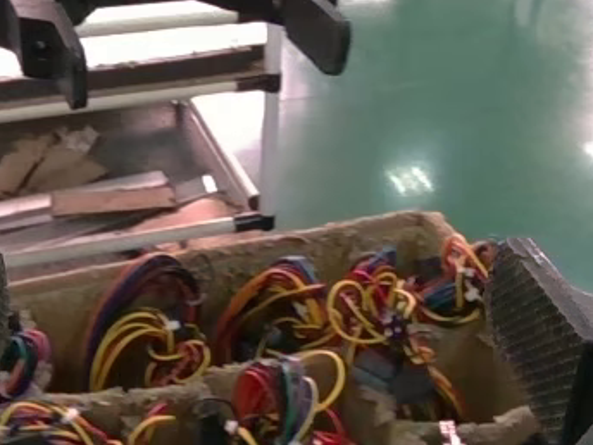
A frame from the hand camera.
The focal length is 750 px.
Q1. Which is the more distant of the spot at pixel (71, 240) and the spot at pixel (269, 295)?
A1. spot at pixel (71, 240)

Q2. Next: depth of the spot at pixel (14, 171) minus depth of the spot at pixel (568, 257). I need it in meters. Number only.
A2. -0.63

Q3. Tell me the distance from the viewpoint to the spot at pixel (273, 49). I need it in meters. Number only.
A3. 1.16

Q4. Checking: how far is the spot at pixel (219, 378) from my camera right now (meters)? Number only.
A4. 0.40

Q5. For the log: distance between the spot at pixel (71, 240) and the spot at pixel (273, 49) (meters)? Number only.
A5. 0.51

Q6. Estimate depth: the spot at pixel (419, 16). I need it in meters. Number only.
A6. 3.65

